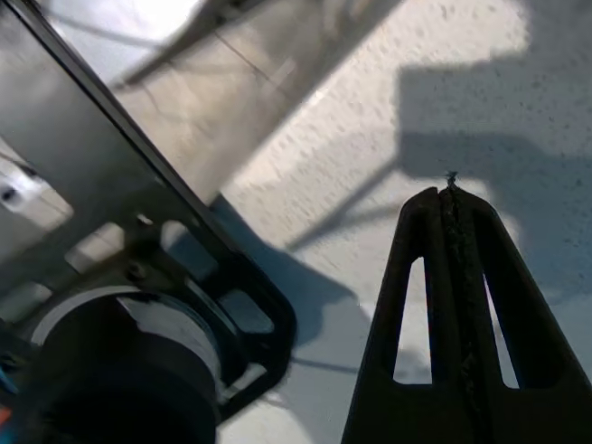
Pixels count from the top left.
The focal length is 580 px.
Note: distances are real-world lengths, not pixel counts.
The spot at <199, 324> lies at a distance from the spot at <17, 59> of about 14 centimetres.
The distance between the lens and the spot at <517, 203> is 30 centimetres.
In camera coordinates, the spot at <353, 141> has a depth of 30 centimetres.
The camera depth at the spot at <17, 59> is 27 centimetres.
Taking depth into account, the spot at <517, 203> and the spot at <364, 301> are 11 centimetres apart.
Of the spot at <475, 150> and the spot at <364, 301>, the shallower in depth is the spot at <475, 150>.
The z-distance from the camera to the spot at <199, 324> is 31 centimetres.
